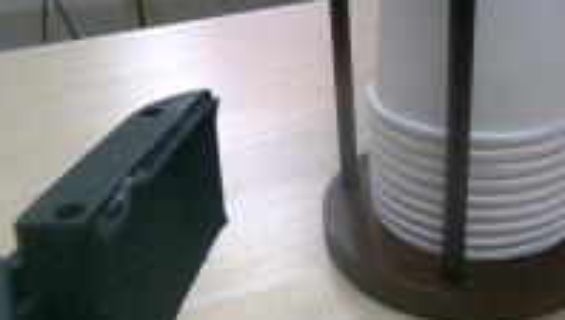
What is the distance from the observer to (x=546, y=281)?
0.596 feet

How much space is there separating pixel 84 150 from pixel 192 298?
13.4 cm

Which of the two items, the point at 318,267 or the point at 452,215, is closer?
the point at 452,215

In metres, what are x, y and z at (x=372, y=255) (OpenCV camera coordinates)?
(0.029, 0.030, 0.202)

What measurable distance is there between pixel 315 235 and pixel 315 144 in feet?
0.245

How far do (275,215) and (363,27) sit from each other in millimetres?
260

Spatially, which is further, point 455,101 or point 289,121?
point 289,121

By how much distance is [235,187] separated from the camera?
27.4 centimetres

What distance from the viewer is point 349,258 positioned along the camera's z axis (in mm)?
205

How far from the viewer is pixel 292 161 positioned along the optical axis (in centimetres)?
28.9

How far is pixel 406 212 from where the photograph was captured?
19.9 centimetres

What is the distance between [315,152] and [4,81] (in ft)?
0.734

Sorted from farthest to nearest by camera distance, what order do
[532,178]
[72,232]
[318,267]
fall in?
[318,267] > [532,178] > [72,232]

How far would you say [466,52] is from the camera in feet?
0.492

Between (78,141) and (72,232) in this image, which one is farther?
(78,141)

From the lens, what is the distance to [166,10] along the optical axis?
5.332 feet

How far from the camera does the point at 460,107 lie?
0.158 m

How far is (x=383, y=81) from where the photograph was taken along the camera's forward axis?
19.4 centimetres

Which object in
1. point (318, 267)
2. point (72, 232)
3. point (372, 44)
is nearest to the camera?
point (72, 232)

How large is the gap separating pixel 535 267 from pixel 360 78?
205 mm

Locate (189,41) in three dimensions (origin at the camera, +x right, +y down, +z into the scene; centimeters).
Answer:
(-6.5, -8.6, 46.0)

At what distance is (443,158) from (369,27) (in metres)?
0.307

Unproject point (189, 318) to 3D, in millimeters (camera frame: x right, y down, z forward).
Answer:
(-27, 48, 207)
